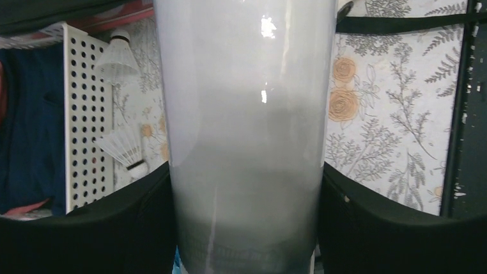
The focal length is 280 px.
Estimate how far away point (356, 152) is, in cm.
31.6
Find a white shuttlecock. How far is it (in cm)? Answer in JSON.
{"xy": [119, 143], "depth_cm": 37.2}
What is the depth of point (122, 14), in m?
0.403
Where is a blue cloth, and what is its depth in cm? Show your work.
Pixel: (29, 178)
Edge pixels: (23, 50), (23, 205)
Span in pixels = 205 - 50 = 155 px
True span ≈ 24.3 cm
Distance from the camera = focal length · true span / span in pixels = 280 · 24.3 / 155 = 43.9 cm
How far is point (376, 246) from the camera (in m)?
0.066
